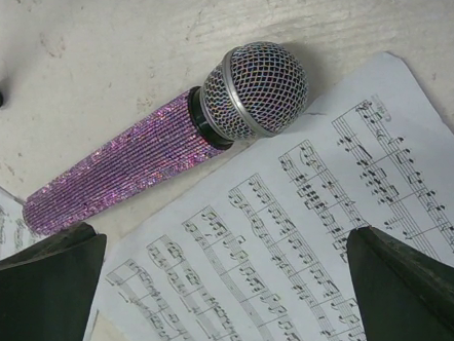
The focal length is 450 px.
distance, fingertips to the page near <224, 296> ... 18.3 cm
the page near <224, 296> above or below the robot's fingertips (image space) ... below
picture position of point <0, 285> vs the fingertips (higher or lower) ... lower
